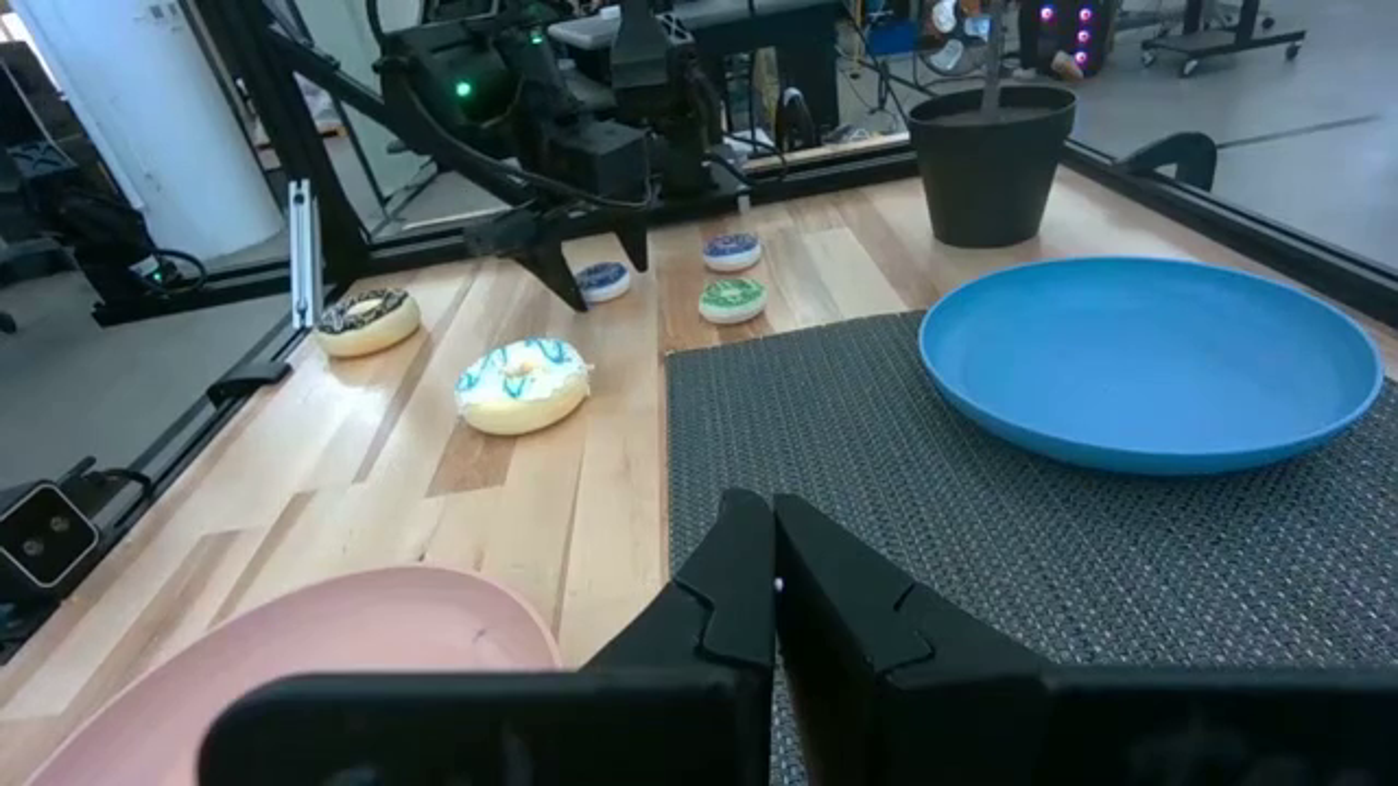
Which direction should a lid resting on the cream donut at x=520, y=385 be shifted in the image to cover the tiny blue donut at x=730, y=249 instead, left or right?
Answer:
Right
In photo terms, if a rope tied to the pink plate at x=396, y=618 is pulled leftwards, does the pink plate at x=396, y=618 move toward the centre or away from the centre?
Answer:
Away from the centre
A vertical partition drawn in the image halfway between the tiny blue donut at x=730, y=249 and the cream donut at x=520, y=385 splits the picture in two. Which part holds the cream donut at x=520, y=385: left or right?
Answer:
Left
Suppose the image is cut in two down the middle and only the right piece is saved. Is the pink plate at x=396, y=618 in the saved piece?
Answer:
No
